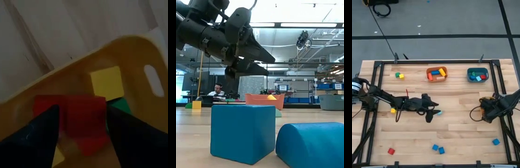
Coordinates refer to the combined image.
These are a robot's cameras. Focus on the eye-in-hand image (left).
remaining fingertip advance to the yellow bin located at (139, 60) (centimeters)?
3.6cm
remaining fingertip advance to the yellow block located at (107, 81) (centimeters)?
3.6cm
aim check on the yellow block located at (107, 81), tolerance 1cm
no
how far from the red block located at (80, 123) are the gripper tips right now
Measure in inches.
0.5in
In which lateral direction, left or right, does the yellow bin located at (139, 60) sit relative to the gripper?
right
